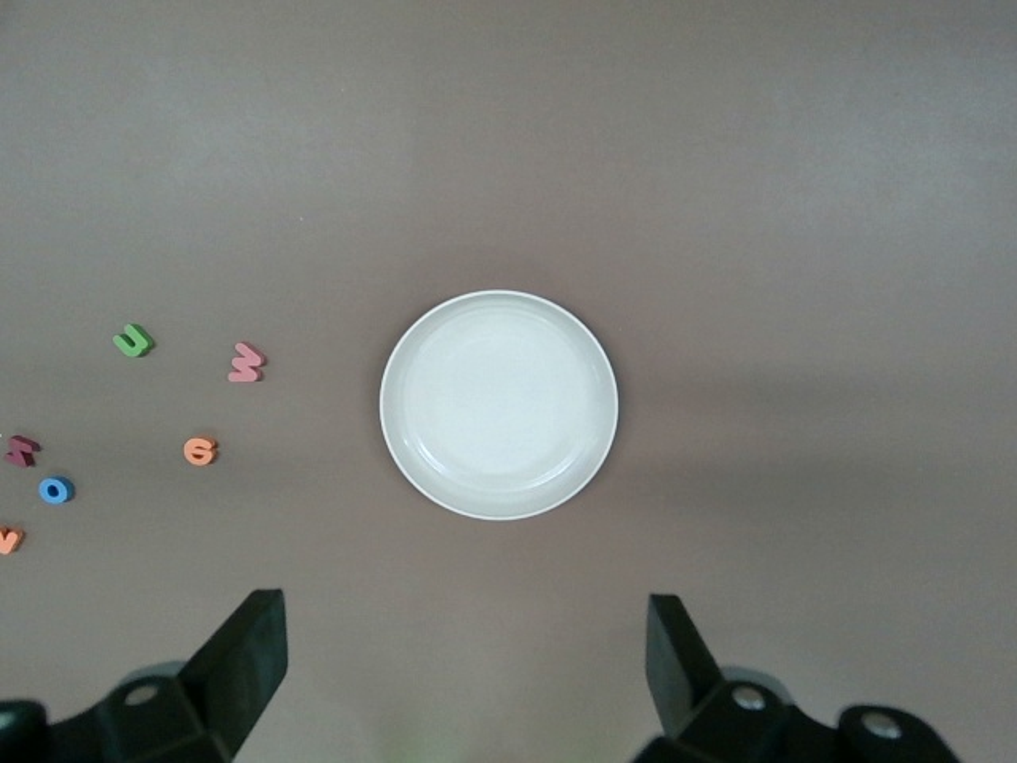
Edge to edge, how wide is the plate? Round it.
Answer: Around 0.20 m.
